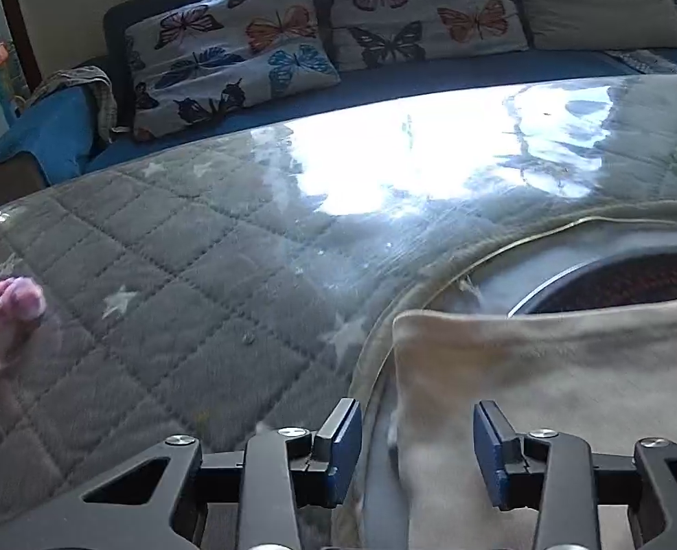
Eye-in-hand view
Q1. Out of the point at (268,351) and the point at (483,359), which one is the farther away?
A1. I'd go with the point at (268,351).

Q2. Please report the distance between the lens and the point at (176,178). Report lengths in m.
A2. It's about 0.358 metres away.

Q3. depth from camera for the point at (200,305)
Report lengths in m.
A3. It's 0.247 metres away.

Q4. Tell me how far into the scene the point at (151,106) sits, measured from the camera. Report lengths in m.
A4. 1.337 metres.

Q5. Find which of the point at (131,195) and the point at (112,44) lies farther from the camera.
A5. The point at (112,44), it's more distant.

